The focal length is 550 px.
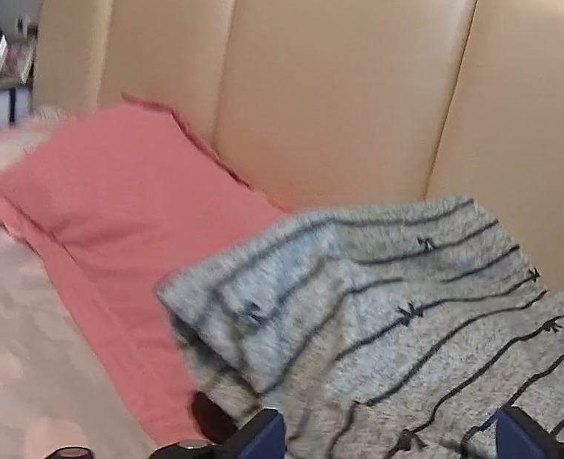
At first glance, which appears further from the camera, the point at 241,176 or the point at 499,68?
the point at 241,176

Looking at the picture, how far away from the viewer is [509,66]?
0.663 m

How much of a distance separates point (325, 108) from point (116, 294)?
17.06 inches

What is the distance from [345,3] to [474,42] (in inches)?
8.98

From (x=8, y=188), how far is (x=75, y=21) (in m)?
0.660

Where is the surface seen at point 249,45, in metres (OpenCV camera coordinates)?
(-0.068, -0.332, 0.968)

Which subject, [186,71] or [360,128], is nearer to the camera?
[360,128]

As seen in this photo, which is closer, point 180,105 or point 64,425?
point 64,425

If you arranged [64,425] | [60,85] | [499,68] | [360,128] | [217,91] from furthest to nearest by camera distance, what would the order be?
[60,85], [217,91], [360,128], [499,68], [64,425]

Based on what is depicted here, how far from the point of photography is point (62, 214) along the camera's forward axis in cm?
83.8

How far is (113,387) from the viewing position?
588 mm

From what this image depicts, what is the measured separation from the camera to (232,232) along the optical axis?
29.14 inches

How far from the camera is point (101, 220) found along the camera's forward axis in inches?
31.13

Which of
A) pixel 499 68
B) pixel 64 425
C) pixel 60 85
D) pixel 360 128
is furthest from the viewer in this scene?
pixel 60 85

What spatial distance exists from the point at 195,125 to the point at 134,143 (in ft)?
0.625

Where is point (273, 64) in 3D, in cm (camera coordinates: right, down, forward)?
(-2.3, -28.6, 93.8)

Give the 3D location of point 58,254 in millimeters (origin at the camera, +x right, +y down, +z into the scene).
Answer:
(-353, 30, 819)

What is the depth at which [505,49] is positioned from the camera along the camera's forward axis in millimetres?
662

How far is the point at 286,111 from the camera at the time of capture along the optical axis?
0.934 meters

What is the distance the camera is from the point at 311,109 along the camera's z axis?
35.36 inches

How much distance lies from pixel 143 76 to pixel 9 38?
92.5 cm

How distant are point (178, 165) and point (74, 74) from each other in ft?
2.481

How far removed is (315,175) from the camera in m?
0.914
